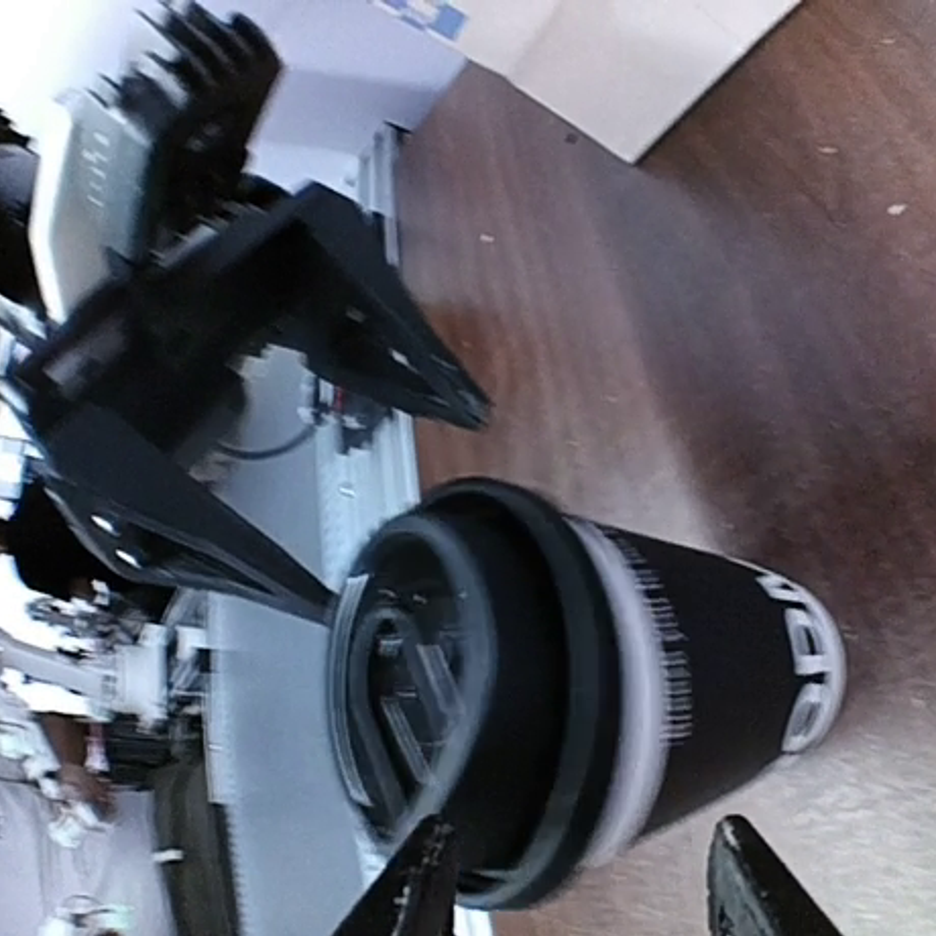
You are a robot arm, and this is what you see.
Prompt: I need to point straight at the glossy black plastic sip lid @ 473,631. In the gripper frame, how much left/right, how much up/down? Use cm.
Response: 1.8 cm left, then 2.1 cm up

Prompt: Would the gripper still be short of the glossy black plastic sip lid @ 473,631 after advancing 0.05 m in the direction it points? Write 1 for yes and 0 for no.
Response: 0

